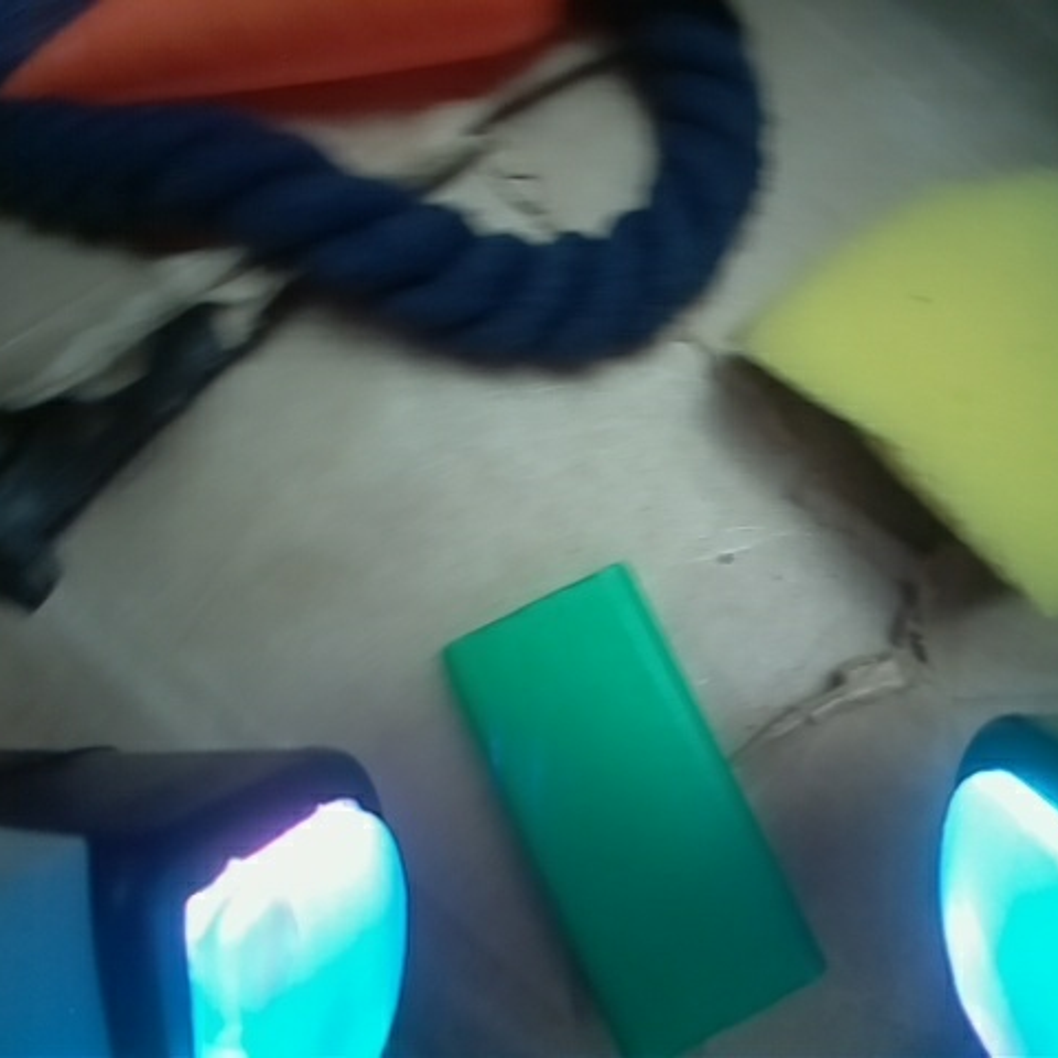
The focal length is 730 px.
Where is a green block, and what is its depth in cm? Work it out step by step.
Location: (635, 825)
Edge pixels: (534, 862), (729, 769)
Apparent span = sqrt((729 - 534)^2 + (862 - 769)^2) = 216 px
Actual span: about 2.9 cm
Distance = focal length * actual span / apparent span = 730 * 2.9 / 216 = 9.8 cm
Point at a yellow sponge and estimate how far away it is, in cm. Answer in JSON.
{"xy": [975, 331], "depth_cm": 8.5}
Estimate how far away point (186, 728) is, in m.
0.105
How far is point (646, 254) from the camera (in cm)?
10.7
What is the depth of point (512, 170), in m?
0.116
